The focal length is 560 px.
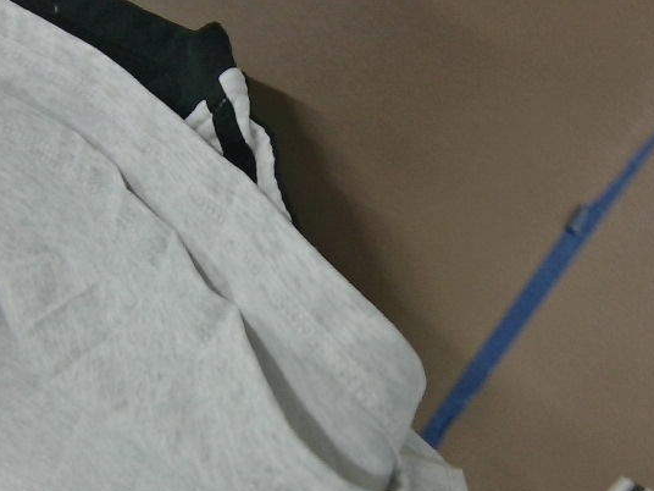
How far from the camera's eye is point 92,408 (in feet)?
0.701

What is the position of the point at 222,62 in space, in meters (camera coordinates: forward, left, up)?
(0.206, 0.038, 0.067)

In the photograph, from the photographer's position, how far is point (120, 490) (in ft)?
0.695

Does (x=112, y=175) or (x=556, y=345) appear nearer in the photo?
(x=112, y=175)

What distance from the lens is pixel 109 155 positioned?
21.1cm

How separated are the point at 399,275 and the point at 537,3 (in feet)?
0.396

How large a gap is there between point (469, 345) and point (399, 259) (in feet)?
0.160

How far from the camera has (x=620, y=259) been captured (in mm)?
238

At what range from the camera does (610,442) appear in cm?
25.4

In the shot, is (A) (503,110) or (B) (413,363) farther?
(A) (503,110)

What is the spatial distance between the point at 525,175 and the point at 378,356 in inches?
4.15

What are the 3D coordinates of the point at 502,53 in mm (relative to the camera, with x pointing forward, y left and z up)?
(225, -69, 76)

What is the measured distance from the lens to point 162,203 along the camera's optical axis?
205 mm

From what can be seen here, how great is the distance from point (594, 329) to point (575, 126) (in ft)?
0.282

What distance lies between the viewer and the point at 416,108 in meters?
0.232

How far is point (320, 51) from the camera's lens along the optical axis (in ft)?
0.758

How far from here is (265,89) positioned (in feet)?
0.775

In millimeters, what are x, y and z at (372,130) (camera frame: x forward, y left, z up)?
(235, -19, 48)

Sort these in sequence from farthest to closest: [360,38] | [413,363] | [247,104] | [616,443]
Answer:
1. [616,443]
2. [360,38]
3. [247,104]
4. [413,363]

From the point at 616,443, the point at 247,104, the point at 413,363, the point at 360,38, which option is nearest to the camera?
the point at 413,363

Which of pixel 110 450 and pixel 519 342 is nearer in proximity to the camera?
pixel 110 450

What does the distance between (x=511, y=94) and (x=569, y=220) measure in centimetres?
5.7

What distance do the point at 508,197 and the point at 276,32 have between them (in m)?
0.117
